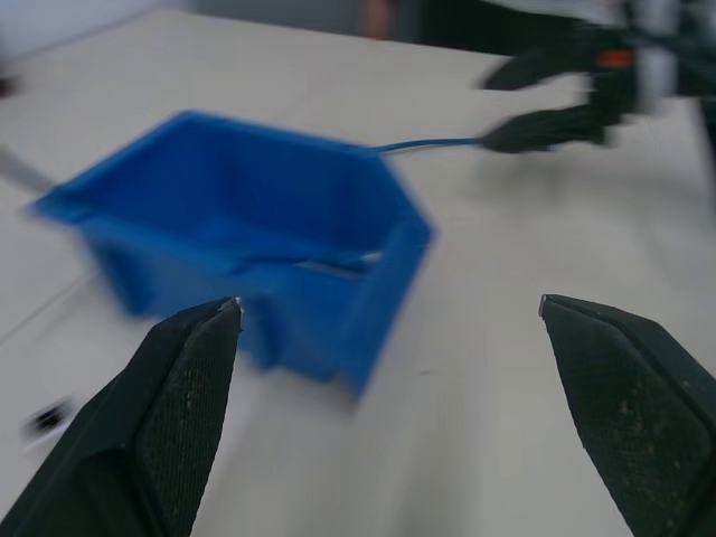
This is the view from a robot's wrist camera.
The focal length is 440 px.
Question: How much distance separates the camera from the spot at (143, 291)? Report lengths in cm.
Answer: The spot at (143, 291) has a depth from the camera of 24 cm.

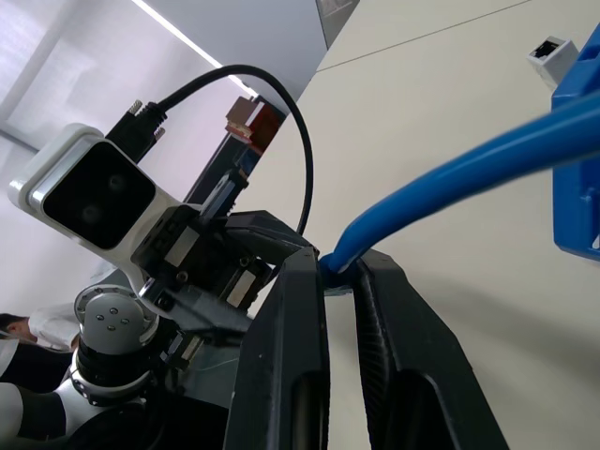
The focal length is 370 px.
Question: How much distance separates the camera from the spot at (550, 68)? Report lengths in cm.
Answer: The spot at (550, 68) has a depth from the camera of 20 cm.

